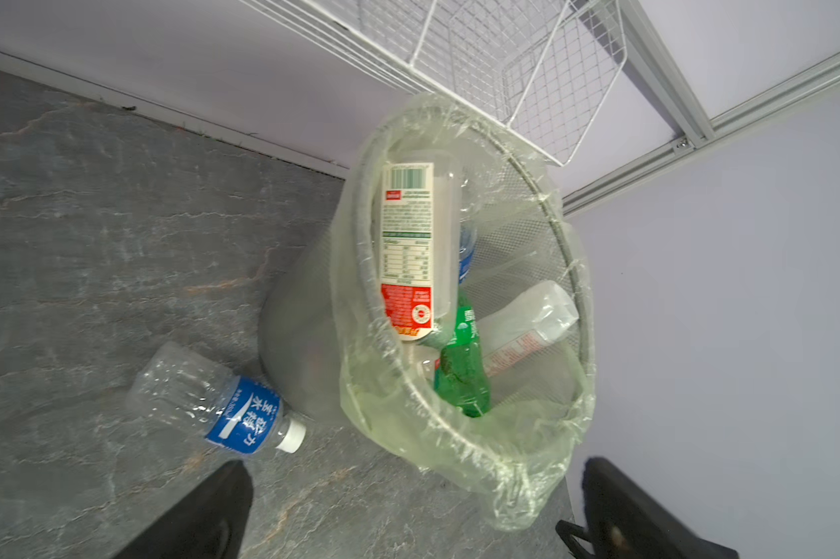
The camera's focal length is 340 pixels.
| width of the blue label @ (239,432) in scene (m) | 0.047 |
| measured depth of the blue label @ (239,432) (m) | 0.319 |
